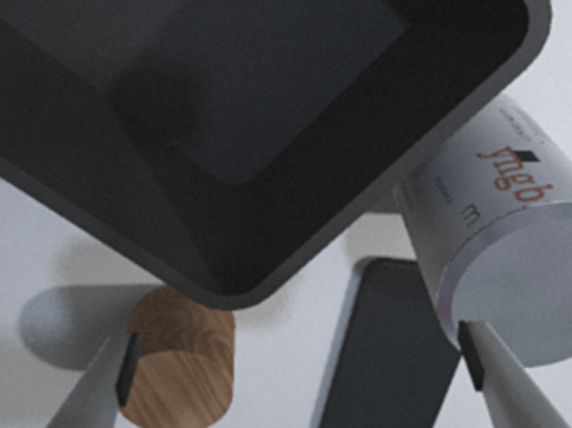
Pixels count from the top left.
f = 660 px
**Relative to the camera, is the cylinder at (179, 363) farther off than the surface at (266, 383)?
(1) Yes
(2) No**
2

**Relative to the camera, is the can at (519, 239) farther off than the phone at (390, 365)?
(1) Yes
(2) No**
2

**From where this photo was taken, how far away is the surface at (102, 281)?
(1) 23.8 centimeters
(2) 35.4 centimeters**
2

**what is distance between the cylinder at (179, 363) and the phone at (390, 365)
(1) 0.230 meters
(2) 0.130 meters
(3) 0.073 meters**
2

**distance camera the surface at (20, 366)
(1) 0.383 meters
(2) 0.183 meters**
1

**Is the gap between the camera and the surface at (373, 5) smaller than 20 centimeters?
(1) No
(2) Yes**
1

